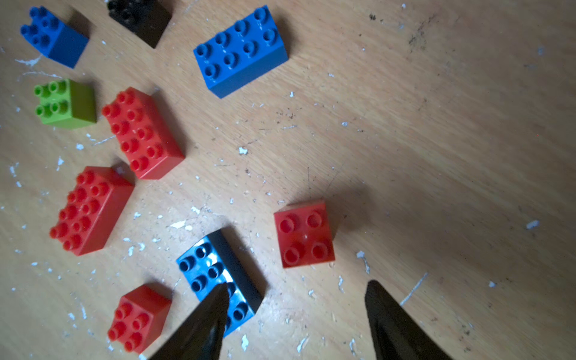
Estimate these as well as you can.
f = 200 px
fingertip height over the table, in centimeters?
5.9 cm

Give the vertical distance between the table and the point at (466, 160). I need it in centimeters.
0.0 cm

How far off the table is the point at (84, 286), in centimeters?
0.0 cm

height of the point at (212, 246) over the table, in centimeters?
1.8 cm

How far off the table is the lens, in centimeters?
15.4 cm

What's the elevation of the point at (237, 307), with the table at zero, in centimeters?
2.1 cm

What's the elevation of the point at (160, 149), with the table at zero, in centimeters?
2.0 cm

